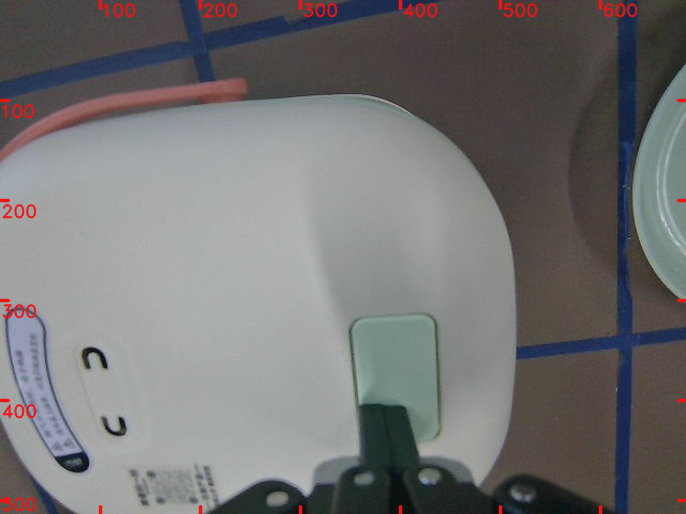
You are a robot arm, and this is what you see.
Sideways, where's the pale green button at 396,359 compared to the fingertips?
To be in line with the pale green button at 396,359, the fingertips should slide 3 mm to the right.

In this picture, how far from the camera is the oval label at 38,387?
The range from the camera to the oval label at 38,387 is 161 mm.

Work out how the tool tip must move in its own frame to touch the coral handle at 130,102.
Expressed in the hand's own frame, the displacement to the coral handle at 130,102 is 88 mm to the left, 112 mm up and 26 mm forward.

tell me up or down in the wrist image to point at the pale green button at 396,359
To point straight at the pale green button at 396,359, the robot's hand shifts in its camera picture up.

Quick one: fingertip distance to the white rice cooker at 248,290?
Measured at the fingertips, my distance to the white rice cooker at 248,290 is 66 mm.

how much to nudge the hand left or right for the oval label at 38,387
The side offset from the fingertips to the oval label at 38,387 works out to 113 mm to the left.

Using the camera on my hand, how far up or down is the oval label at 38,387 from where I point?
In the wrist camera image, the vertical offset of the oval label at 38,387 from the gripper's pointing line is 16 mm up.

